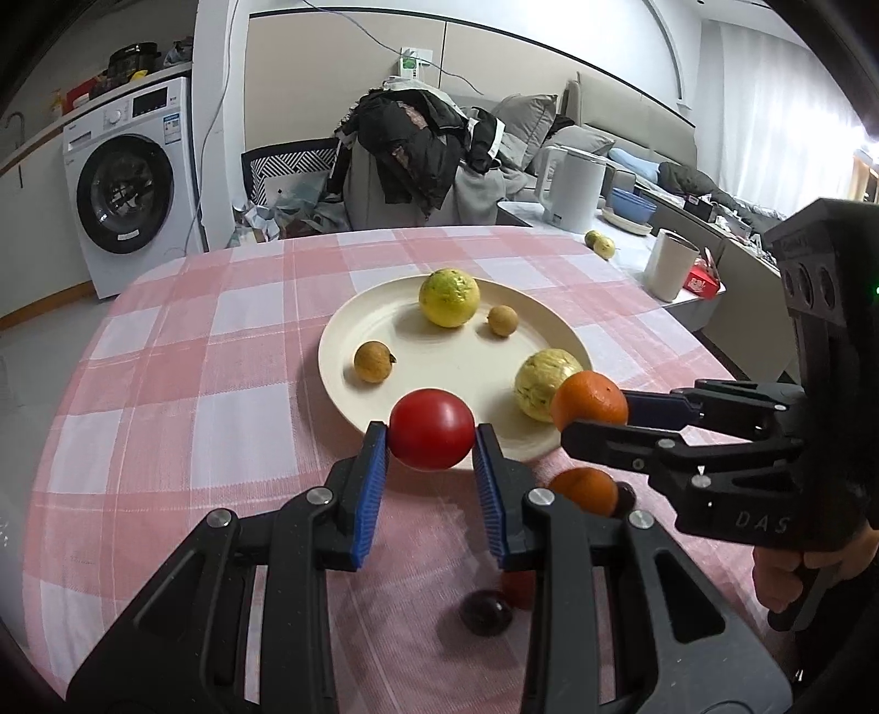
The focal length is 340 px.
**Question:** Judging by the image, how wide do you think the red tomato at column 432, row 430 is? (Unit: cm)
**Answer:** It's about 3.0 cm across.

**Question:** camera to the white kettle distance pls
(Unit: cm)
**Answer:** Close to 77.2 cm.

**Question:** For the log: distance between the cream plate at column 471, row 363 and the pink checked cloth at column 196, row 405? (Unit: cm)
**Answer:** Estimated: 21.0 cm.

